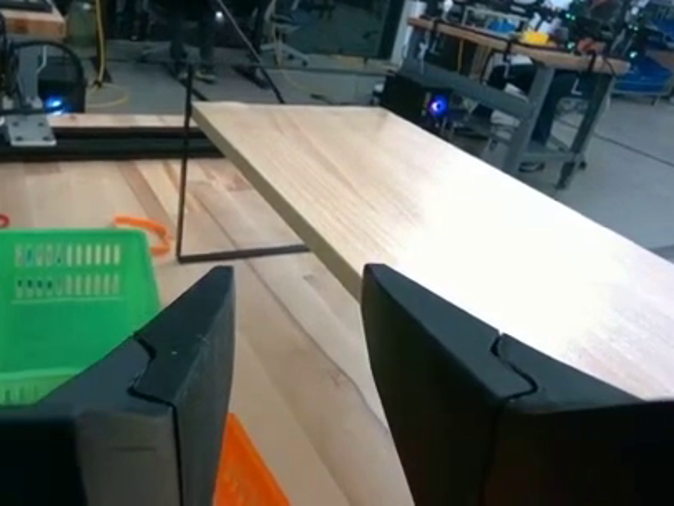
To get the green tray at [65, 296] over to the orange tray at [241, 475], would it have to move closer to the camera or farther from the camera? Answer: Closer.
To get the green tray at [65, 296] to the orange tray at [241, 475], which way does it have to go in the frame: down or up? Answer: Down.
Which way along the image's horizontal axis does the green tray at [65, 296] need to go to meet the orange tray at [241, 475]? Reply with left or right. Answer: Right.
